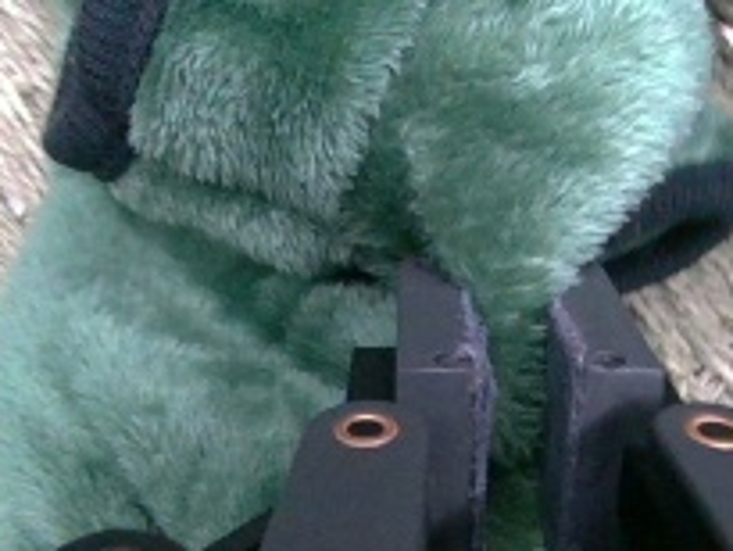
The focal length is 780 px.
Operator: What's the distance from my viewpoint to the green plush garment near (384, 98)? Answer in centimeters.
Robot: Maybe 10.4 centimeters.
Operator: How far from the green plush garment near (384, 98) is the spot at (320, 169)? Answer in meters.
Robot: That's roughly 0.014 meters.
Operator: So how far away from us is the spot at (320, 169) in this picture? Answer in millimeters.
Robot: Estimated at 108 millimeters.
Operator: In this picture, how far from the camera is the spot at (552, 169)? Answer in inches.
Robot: That's 3.6 inches.
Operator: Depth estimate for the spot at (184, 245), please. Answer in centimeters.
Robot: The depth is 13.6 centimeters.
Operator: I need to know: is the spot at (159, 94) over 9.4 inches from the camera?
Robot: no
